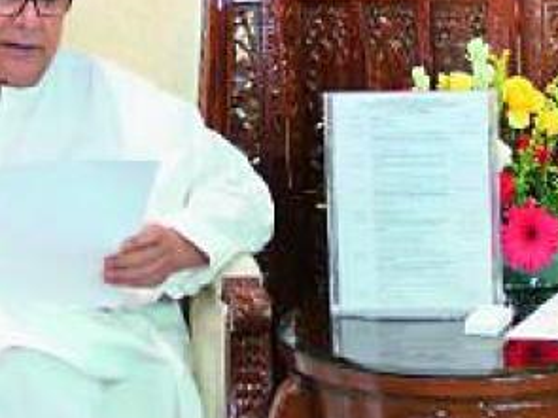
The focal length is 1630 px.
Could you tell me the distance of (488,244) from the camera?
2.32 m

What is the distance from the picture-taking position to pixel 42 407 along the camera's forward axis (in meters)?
1.98

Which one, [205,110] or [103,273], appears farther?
[205,110]

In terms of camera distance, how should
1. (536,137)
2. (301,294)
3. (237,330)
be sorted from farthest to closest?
1. (301,294)
2. (536,137)
3. (237,330)

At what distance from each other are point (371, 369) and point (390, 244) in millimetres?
259

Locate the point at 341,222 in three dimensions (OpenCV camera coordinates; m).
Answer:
(0.09, 0.02, 2.36)

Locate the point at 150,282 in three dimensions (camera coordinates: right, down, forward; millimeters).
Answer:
(-167, 96, 2165)

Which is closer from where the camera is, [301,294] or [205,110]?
[205,110]

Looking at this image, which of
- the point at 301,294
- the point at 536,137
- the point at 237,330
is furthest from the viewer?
the point at 301,294

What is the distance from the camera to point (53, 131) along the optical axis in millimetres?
2300

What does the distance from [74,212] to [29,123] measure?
255mm

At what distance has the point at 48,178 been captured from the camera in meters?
2.07

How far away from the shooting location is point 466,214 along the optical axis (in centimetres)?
231

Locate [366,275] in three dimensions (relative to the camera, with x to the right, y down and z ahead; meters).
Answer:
(0.13, 0.10, 2.37)

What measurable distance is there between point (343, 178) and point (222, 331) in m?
0.31

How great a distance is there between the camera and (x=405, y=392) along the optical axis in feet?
6.97

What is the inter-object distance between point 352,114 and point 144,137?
0.30 m

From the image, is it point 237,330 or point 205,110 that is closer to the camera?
point 237,330

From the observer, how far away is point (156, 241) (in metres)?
2.17

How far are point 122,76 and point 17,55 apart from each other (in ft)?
0.63

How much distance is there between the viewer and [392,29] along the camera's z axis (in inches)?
120

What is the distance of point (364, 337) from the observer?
228 cm

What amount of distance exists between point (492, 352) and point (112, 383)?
1.64 ft
